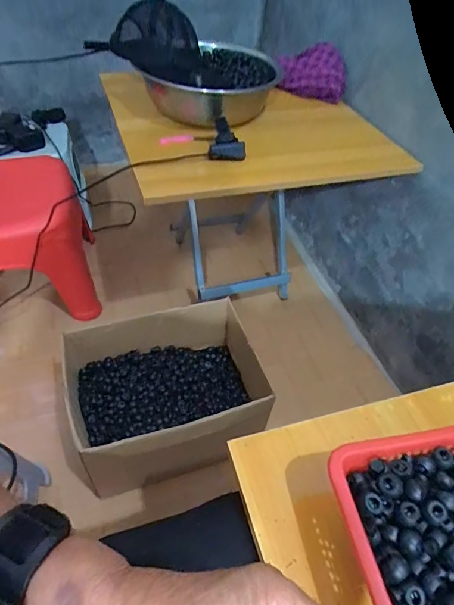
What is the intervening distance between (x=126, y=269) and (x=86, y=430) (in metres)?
0.784

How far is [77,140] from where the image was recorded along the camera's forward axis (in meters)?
1.618

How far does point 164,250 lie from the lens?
1.460 meters

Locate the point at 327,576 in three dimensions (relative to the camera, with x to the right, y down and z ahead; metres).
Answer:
(0.085, 0.231, 0.333)

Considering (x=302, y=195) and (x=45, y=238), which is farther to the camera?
(x=302, y=195)

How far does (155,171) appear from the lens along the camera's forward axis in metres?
0.766

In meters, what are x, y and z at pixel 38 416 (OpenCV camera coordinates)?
(-0.433, 0.262, 0.905)

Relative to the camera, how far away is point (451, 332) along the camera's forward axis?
87.3 cm

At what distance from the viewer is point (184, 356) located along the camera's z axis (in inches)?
35.59

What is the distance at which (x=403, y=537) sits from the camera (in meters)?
0.295

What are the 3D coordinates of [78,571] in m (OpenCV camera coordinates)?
(-0.073, 0.133, 0.195)

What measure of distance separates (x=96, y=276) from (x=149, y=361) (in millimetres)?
665

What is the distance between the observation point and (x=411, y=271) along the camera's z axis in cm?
94.4

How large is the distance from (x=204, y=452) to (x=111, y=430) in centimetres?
18.6

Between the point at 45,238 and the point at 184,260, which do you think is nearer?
the point at 45,238

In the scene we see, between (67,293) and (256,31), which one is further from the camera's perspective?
(256,31)

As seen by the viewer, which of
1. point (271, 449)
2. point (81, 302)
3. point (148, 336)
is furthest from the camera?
point (81, 302)

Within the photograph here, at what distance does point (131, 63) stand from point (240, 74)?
273mm

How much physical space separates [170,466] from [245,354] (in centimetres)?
28.3

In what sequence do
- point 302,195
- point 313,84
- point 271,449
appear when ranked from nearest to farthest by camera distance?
point 271,449 < point 313,84 < point 302,195

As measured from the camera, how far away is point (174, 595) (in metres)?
0.186

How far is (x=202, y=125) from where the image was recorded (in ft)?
2.962

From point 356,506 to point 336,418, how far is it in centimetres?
13.1
